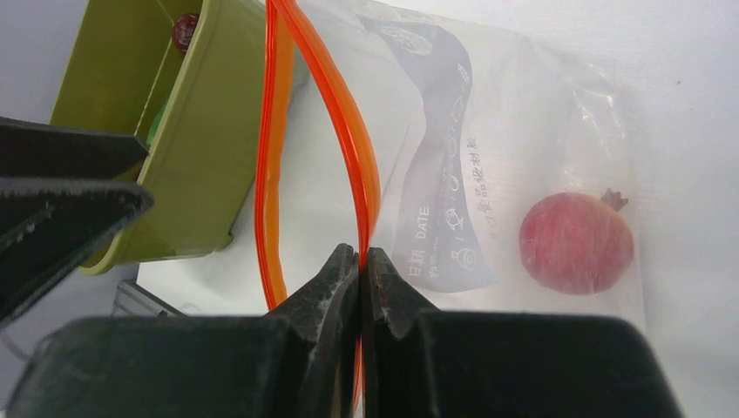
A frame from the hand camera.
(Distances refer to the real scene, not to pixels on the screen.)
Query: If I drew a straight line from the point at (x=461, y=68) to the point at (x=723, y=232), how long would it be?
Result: Just about 24.7 cm.
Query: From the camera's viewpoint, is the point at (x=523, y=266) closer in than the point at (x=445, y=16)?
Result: yes
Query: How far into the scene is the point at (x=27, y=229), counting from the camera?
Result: It's 15.3 cm away.
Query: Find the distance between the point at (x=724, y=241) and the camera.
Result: Estimated at 26.3 cm.
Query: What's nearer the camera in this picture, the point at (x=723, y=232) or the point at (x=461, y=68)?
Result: The point at (x=723, y=232).
